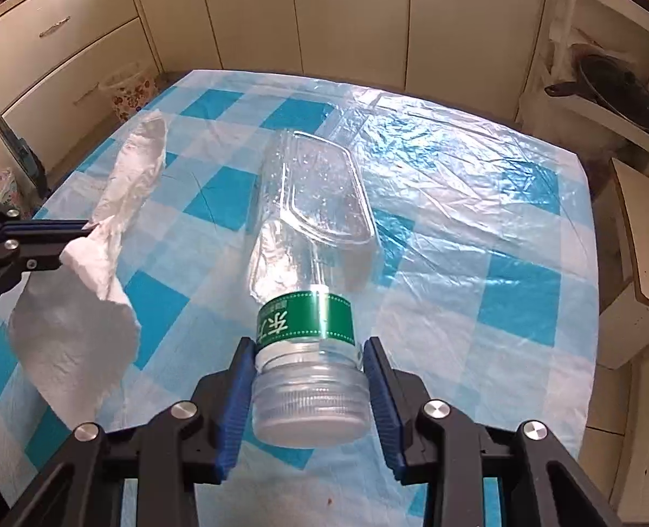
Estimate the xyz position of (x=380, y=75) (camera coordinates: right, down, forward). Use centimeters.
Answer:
(18.4, -60.4, 94.6)

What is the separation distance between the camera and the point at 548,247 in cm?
20.1

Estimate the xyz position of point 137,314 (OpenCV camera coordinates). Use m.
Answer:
(-0.123, 0.034, 0.194)

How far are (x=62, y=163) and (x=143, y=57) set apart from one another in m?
0.588

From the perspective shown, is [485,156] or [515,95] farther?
[515,95]

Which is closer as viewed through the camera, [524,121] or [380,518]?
[380,518]

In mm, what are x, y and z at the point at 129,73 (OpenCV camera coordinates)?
(-747, -743, 976)

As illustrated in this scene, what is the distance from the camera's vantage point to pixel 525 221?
21.5 centimetres

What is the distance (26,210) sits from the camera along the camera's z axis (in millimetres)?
738

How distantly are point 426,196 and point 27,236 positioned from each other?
0.806 ft

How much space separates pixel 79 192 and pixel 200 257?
0.184 m

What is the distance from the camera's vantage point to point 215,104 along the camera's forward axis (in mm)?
326

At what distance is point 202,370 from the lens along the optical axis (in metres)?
0.172

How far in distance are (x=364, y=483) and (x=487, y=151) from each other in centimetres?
26.9

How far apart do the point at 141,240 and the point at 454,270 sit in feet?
0.736

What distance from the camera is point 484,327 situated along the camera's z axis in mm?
176

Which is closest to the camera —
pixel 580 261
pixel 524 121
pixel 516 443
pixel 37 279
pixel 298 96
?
pixel 516 443

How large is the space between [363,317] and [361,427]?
9.5 cm

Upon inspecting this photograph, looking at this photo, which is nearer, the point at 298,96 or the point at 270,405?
the point at 270,405

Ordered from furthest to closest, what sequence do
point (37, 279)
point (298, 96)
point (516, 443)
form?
1. point (298, 96)
2. point (37, 279)
3. point (516, 443)

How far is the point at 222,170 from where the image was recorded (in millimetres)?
263

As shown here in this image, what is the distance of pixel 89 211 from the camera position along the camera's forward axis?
25.0 centimetres

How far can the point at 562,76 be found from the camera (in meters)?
0.557
